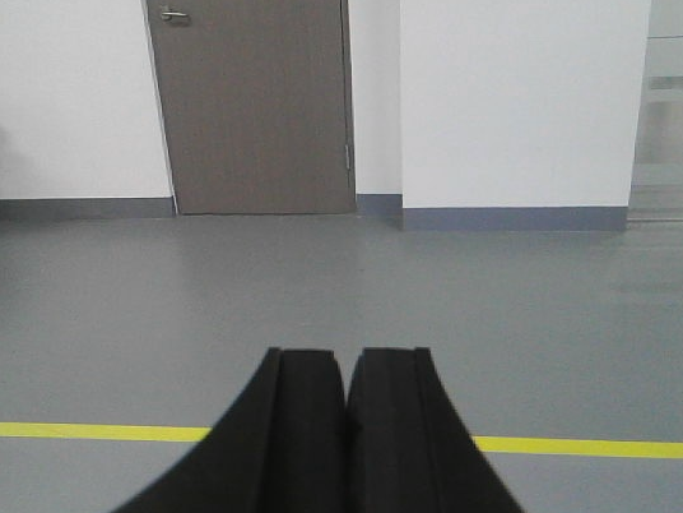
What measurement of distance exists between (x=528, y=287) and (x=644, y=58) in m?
1.062

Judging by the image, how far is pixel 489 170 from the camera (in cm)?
270.2

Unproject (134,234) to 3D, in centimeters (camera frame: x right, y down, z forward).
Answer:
(-98.2, -10.7, 301.7)

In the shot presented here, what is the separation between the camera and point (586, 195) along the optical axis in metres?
2.697

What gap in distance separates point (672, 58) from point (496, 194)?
88.5cm

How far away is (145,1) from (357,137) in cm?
112.7

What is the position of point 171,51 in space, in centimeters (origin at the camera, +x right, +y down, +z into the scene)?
(-78.5, -94.6, 290.2)

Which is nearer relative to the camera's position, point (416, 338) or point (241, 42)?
point (416, 338)

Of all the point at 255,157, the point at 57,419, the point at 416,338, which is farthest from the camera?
the point at 255,157

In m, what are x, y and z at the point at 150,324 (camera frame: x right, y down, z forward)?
(-0.640, 0.228, 2.150)

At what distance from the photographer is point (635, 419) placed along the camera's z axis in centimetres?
154.6

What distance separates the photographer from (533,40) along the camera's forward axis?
8.142ft

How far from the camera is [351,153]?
117.44 inches

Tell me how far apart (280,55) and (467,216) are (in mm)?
1113

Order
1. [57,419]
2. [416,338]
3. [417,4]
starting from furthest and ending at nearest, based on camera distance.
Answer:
[417,4], [416,338], [57,419]

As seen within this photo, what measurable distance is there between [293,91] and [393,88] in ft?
1.511

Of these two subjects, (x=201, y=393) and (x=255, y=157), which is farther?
(x=255, y=157)

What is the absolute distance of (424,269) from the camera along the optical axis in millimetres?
2437

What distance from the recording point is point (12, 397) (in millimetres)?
1793

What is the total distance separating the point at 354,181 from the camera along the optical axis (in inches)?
119.56

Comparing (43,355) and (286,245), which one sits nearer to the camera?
(43,355)

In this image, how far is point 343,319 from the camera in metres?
2.101

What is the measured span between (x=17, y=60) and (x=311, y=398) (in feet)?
11.183
